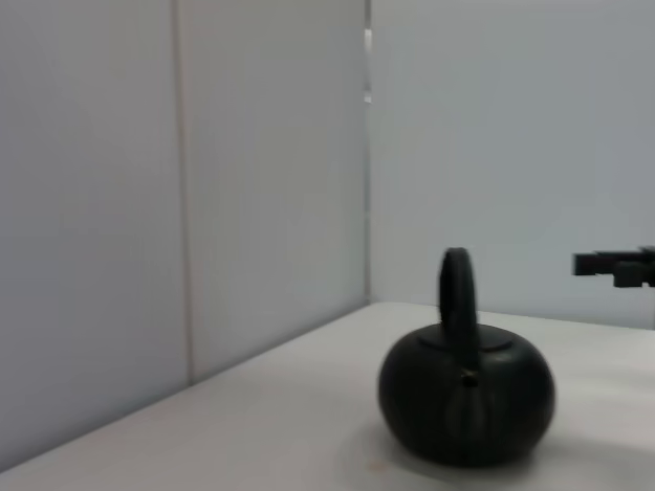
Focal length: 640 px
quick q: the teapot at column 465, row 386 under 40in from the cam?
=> Yes.
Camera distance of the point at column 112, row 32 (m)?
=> 0.55
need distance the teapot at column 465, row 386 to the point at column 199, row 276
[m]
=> 0.33
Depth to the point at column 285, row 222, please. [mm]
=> 793
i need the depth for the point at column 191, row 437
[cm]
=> 54
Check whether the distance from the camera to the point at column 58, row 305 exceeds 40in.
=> No.
